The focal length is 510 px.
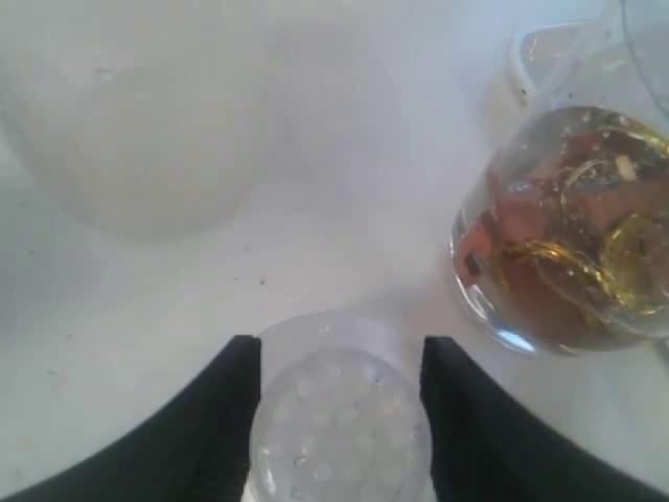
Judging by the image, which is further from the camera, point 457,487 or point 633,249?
point 633,249

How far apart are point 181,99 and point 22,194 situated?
0.251 ft

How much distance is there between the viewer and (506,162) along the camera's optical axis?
0.577 ft

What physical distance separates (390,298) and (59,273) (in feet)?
0.414

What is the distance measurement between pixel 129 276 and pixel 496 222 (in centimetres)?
13.4

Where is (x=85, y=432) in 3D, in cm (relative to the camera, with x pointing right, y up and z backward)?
(-8.1, -6.7, -17.0)

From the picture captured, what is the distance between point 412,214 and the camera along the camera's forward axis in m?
0.229

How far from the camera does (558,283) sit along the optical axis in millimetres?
159

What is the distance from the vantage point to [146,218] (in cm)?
20.6

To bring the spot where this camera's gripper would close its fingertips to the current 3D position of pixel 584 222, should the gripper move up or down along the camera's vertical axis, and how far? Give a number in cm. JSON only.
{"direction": "up", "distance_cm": 3.4}

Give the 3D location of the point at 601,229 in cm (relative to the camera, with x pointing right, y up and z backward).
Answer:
(8.0, 0.0, -15.5)

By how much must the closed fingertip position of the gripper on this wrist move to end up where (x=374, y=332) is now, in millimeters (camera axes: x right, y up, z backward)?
(15, -9, -83)

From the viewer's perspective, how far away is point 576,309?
15.9 cm

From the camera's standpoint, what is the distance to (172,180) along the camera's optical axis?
0.216m

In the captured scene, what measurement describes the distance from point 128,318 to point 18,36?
144mm

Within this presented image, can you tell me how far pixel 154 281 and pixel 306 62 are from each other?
0.442 feet

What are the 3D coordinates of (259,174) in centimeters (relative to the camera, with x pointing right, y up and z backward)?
(-3.2, 2.4, -22.5)

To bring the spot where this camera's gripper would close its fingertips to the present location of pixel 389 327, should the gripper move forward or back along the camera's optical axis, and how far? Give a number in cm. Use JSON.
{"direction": "forward", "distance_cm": 8.4}

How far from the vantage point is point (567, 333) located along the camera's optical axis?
170mm

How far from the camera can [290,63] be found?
259mm

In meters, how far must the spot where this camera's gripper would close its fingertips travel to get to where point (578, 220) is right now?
0.089

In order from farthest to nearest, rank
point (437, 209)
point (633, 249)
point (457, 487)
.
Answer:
point (437, 209) > point (633, 249) > point (457, 487)

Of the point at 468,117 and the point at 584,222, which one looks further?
the point at 468,117

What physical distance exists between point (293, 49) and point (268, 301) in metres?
0.136

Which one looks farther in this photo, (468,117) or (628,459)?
(468,117)

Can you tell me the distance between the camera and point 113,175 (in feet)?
0.697

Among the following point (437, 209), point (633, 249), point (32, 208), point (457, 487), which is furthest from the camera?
point (437, 209)
